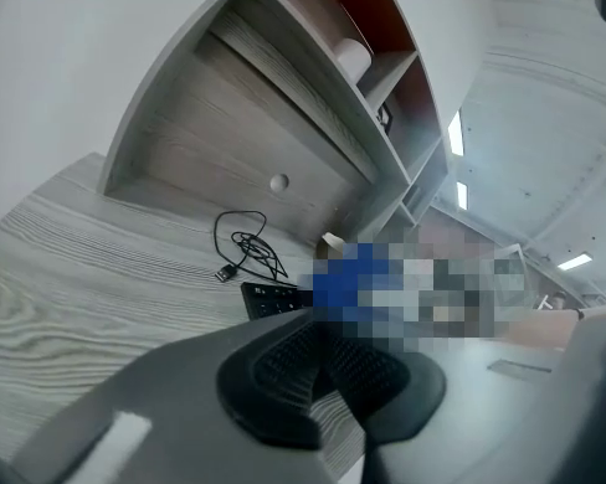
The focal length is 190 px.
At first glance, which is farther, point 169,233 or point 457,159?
point 457,159

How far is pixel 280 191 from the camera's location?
1.549 feet

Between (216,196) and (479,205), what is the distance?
5.143 metres

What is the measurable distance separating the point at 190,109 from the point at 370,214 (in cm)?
56.6

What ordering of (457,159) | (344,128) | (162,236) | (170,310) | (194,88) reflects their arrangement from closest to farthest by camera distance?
1. (170,310)
2. (162,236)
3. (194,88)
4. (344,128)
5. (457,159)

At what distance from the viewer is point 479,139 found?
5.911 ft

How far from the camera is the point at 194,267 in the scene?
20.7cm

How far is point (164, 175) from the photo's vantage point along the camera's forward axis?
1.024ft

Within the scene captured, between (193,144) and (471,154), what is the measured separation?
3788mm

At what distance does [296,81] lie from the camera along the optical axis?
0.986ft

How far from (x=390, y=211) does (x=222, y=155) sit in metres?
0.495

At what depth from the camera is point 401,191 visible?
53.2 cm

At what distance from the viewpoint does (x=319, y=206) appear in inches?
22.47

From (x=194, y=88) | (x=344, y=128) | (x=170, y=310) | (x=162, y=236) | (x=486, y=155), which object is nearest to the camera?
(x=170, y=310)

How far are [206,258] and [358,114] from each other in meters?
0.382

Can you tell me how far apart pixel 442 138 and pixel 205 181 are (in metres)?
0.725

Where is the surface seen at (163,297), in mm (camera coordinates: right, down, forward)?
(-127, 52, 150)

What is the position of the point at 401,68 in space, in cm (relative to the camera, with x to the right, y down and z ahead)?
(20.2, -36.3, 26.2)

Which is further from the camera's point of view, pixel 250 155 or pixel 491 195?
pixel 491 195

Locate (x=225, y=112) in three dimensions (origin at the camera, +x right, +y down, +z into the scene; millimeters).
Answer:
(-155, -244, 298)

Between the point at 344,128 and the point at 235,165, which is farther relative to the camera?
the point at 344,128

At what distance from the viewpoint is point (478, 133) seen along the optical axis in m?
1.726

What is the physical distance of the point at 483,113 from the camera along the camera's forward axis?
1.394 metres
